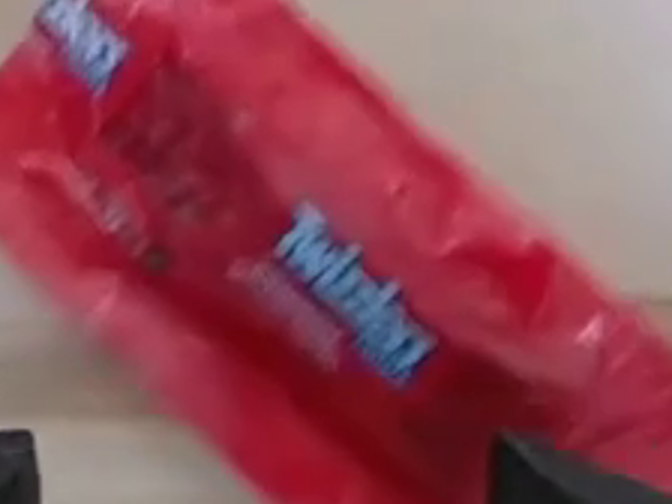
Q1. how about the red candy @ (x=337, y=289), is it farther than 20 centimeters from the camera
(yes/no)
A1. No.

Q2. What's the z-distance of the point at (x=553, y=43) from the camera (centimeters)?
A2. 13.5

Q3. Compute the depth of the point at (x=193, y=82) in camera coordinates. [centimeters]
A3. 13.2

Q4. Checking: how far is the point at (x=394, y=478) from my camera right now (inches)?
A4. 5.4

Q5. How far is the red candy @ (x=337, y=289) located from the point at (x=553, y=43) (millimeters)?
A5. 43

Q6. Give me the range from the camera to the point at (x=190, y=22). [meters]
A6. 0.133

